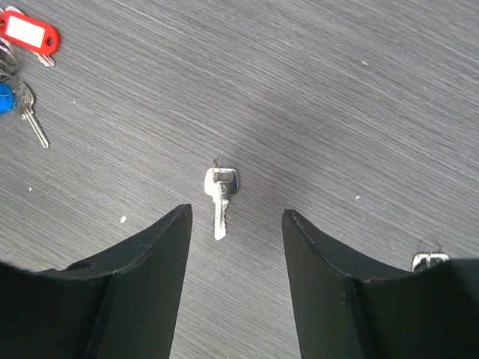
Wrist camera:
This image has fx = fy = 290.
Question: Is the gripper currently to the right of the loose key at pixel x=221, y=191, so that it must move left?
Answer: Yes.

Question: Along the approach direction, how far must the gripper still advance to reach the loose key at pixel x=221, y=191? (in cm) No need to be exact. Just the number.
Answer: 5

